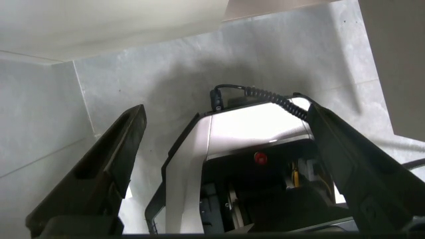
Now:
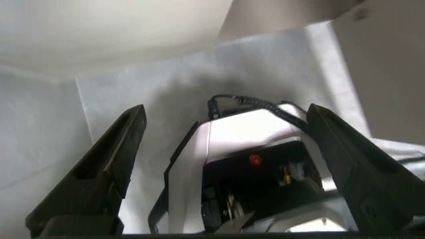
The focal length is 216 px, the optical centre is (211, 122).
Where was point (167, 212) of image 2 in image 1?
[164, 207]
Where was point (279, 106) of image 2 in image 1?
[291, 100]
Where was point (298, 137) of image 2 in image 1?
[310, 135]
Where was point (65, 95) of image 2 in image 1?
[59, 78]
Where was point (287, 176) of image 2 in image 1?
[295, 172]
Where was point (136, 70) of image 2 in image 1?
[136, 51]
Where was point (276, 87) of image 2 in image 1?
[290, 73]
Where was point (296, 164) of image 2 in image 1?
[306, 161]
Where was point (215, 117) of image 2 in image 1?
[218, 109]
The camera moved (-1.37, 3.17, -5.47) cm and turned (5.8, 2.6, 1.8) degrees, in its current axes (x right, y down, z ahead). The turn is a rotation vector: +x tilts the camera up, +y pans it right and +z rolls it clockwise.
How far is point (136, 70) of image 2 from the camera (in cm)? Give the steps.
Same point in image 1: (136, 51)
Lens distortion: small
With the camera's turn undone = (136, 51) rotated by (-5.8, -2.6, -1.8) degrees = (125, 76)
Parallax in x = 125 - 136 = -11 px
Pixels from centre = 125 - 211 = -86 px
Depth = (focal length * move right - pixels from centre * move ahead) / parallax = (216 * (-1.37) - (-86) * (-5.47)) / (-11) = (-295.92 - 470.42) / (-11) = -766.34 / (-11) = 69.7 cm
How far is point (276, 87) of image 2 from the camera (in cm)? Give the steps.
Same point in image 1: (290, 73)
Lens distortion: small
With the camera's turn undone = (290, 73) rotated by (-5.8, -2.6, -1.8) degrees = (277, 94)
Parallax in y = 94 - 87 = 7 px, too small to triangulate
Depth by eye: about 75.4 cm
